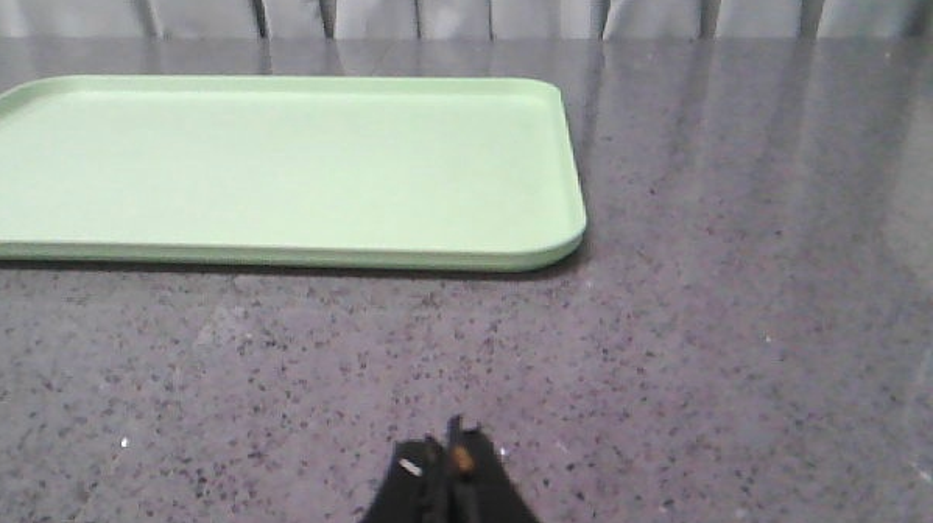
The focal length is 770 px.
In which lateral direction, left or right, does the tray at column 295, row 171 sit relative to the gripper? left
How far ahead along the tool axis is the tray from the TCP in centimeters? 31.6
